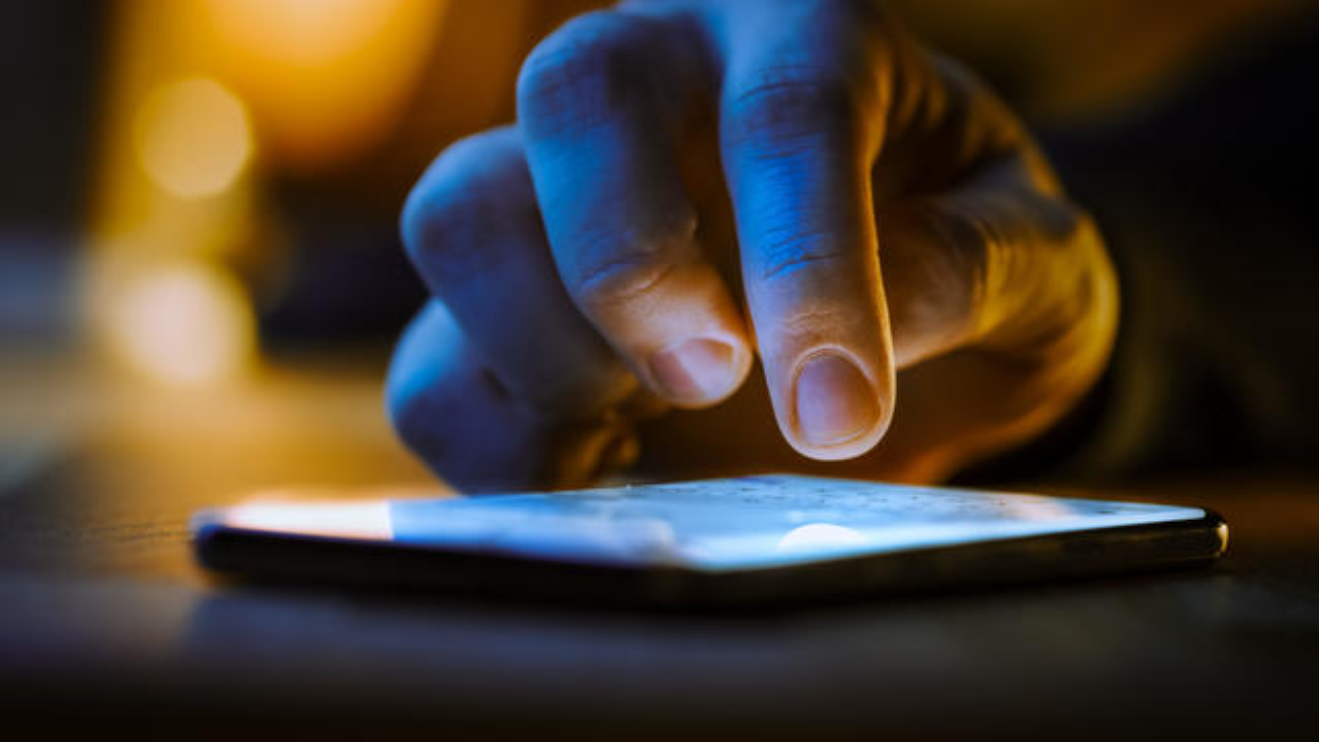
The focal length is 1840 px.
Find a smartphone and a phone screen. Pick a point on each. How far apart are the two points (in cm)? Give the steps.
Smartphone: pixel (703, 541), depth ≈ 23.7 cm
Phone screen: pixel (699, 524), depth ≈ 25.1 cm
Gap across the image ≈ 0.1 cm
Depth gap = 25.1 - 23.7 = 1.4 cm
Total distance = sqrt(gap across the image^2 + depth gap^2) = sqrt(0.1^2 + 1.4^2) = 1.4 cm
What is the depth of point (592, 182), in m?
0.321
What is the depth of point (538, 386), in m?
0.367
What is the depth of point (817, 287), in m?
0.300
